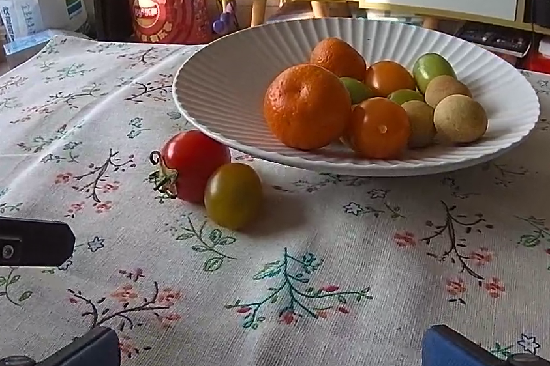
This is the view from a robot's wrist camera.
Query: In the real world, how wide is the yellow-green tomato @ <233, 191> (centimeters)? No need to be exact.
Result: 3 centimeters.
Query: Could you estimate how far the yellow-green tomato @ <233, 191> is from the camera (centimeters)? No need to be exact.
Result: 22 centimeters.
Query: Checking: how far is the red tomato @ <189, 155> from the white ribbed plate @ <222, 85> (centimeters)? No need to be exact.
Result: 7 centimeters.
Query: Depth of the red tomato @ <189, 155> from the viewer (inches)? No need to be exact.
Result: 9 inches.
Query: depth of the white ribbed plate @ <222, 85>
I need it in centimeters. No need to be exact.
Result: 28 centimeters.
